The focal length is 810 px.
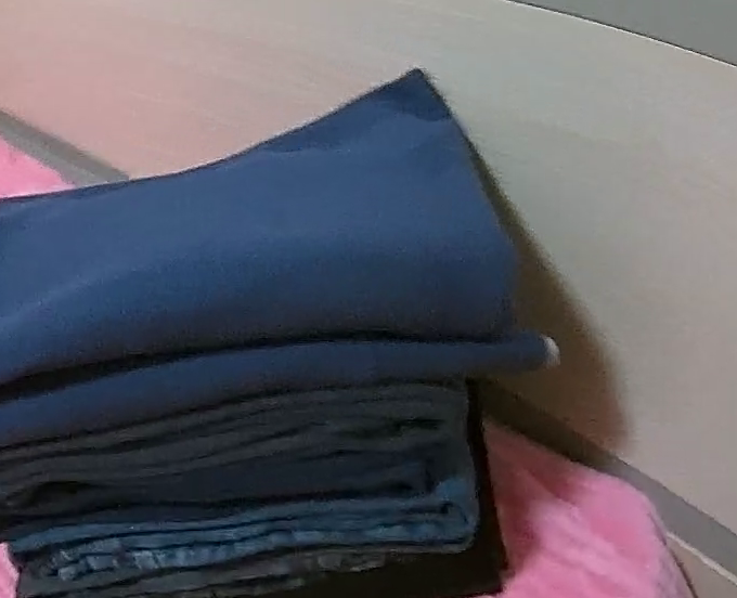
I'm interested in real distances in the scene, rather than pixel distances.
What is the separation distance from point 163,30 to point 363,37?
0.964ft

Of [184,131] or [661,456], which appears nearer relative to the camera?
[661,456]

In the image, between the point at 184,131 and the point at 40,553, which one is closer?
the point at 40,553

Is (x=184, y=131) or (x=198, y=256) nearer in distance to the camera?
(x=198, y=256)

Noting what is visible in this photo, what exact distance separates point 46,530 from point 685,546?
1.460 ft

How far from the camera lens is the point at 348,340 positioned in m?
0.42

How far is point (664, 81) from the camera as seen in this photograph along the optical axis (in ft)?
1.40

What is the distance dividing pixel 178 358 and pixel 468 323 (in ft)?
0.50

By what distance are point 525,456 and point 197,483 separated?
259 millimetres

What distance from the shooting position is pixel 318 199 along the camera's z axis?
0.47 metres

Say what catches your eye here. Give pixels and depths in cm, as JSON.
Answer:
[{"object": "pale headboard", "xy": [535, 135], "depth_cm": 50.7}]

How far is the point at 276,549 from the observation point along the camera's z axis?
47.6 centimetres

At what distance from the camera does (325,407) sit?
0.43 meters

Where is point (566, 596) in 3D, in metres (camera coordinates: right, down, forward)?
(0.134, 0.194, 0.505)

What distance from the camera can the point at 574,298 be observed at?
21.25 inches

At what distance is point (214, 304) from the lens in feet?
1.33

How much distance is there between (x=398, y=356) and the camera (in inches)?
16.64

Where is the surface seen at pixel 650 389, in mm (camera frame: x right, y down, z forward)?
(189, 56, 520)
